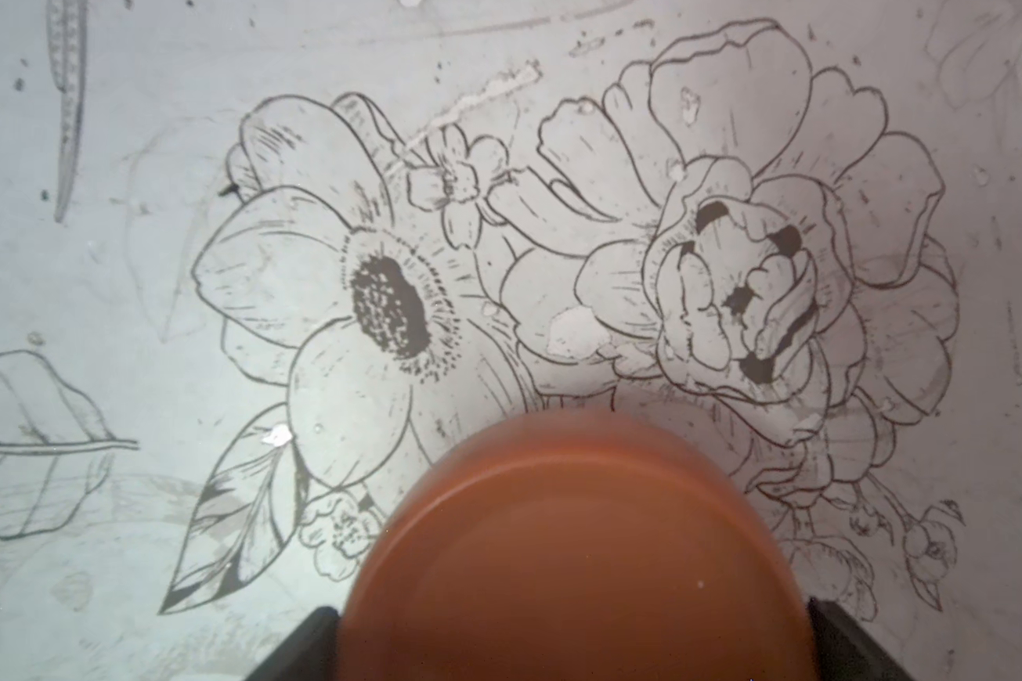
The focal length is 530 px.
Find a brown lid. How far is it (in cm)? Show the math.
Position in the image: (578, 657)
Edges: (344, 614), (805, 614)
Span in pixels = 805 - 344 = 461 px
Real span ~ 7.2 cm
Depth = focal length * real span / span in pixels = 530 * 7.2 / 461 = 8.3 cm
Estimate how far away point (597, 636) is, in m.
0.082
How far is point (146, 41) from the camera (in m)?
0.116
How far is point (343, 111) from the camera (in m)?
0.118
